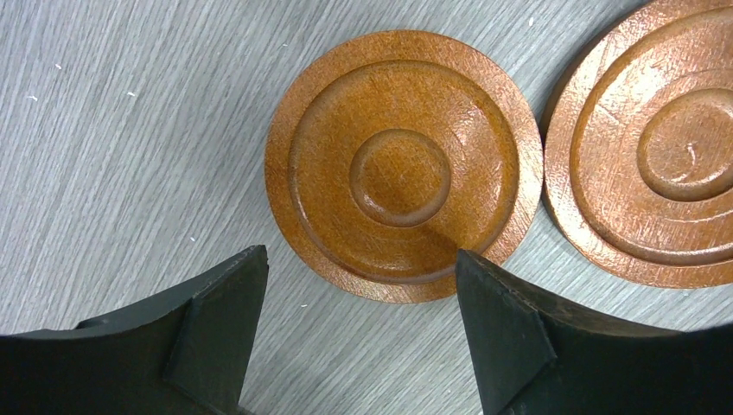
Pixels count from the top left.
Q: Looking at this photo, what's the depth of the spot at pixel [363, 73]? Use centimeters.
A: 13.8 cm
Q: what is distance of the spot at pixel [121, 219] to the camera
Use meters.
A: 0.182 m
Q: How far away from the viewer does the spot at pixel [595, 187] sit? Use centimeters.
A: 14.1 cm
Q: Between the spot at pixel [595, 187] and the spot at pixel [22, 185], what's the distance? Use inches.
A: 10.3 in
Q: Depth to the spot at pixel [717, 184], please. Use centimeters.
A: 13.7 cm
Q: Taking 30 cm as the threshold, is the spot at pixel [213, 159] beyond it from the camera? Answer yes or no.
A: no
